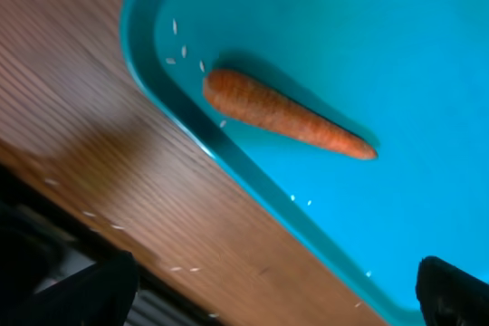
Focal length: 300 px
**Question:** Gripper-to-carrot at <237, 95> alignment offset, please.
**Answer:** 24 millimeters left, 31 millimeters up

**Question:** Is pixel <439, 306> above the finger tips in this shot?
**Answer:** no

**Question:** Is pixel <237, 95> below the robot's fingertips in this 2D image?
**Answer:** no

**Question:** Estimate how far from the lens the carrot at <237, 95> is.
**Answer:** 178 millimeters

